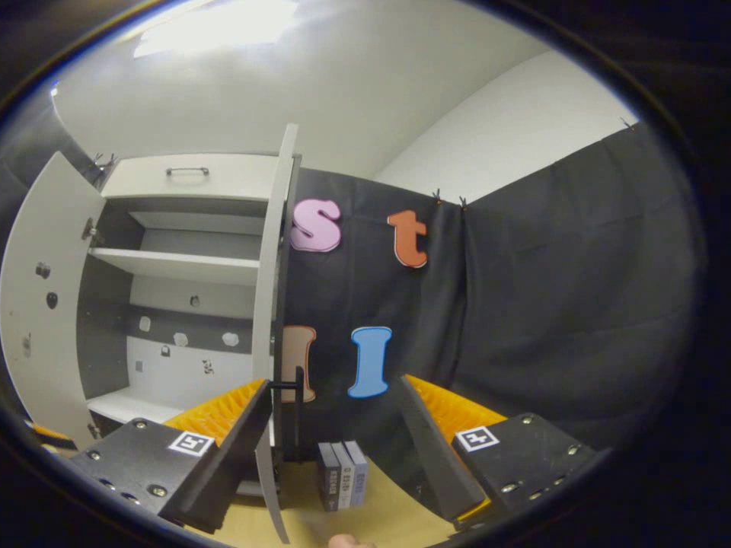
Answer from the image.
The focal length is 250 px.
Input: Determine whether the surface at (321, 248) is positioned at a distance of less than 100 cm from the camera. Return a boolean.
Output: true
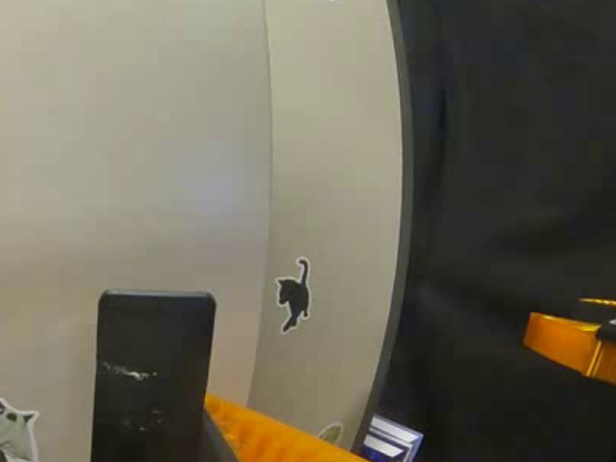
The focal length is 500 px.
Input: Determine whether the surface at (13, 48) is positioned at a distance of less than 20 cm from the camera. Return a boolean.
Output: true
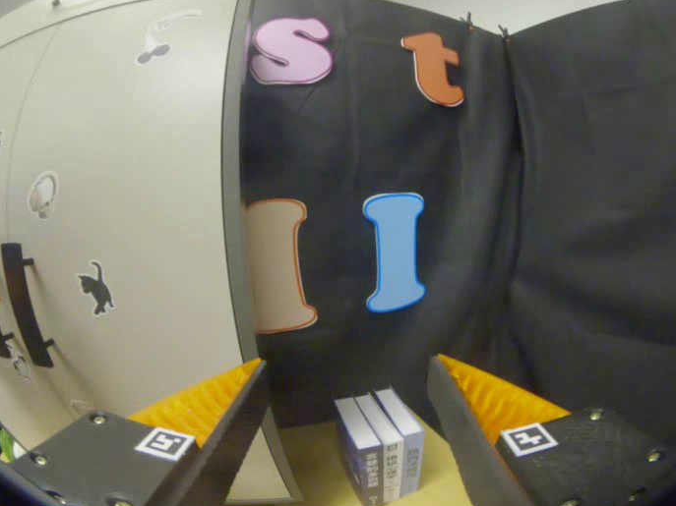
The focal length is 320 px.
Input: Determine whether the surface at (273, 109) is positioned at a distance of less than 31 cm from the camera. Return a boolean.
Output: false
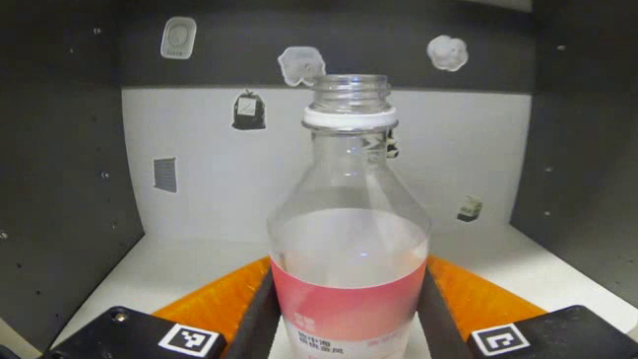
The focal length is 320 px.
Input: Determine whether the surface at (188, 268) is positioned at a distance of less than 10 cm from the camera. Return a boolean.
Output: false
